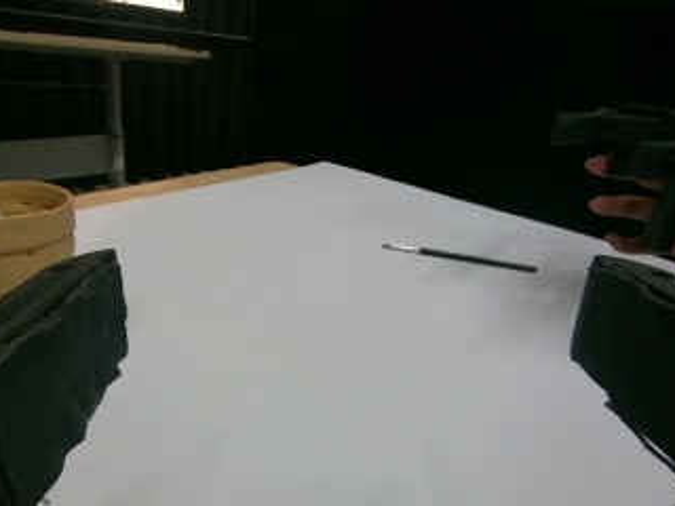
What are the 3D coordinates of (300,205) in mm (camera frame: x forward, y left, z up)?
(543, 45, 56)

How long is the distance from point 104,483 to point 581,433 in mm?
242

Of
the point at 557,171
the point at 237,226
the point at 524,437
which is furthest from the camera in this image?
the point at 557,171

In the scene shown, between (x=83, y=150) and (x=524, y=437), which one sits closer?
(x=524, y=437)

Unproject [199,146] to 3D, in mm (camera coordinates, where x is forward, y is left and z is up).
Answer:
(2577, 795, 611)

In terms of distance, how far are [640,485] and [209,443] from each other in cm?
20.9

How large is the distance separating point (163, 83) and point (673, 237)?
7.524ft

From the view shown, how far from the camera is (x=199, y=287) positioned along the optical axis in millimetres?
338

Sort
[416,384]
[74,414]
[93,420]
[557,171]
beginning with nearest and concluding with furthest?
[74,414]
[93,420]
[416,384]
[557,171]

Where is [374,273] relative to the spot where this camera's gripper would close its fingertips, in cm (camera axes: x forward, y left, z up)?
(29.2, -3.0, -1.0)

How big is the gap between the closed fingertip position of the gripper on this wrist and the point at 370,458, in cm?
13.9

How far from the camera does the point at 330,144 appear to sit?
5.127 feet

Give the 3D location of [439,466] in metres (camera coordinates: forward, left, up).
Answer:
(0.222, -0.049, -0.103)

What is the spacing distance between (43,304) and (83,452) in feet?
0.565

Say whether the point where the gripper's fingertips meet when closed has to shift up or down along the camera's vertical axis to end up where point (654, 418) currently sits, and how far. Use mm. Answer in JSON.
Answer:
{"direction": "down", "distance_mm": 19}

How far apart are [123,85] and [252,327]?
2.145m

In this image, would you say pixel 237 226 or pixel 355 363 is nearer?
pixel 355 363

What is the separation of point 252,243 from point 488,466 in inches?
10.88

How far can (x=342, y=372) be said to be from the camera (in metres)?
0.276

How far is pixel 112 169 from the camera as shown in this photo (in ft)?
5.612

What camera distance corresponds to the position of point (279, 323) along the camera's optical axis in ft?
1.024

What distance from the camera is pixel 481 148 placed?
1133 millimetres

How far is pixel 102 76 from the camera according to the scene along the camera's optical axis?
66.45 inches

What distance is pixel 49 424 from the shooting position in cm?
6.0

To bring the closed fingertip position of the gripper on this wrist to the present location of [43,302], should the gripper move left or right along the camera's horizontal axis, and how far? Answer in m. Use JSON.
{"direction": "left", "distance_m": 0.042}

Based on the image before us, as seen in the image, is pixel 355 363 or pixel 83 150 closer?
pixel 355 363

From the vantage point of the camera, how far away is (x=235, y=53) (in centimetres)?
243.9
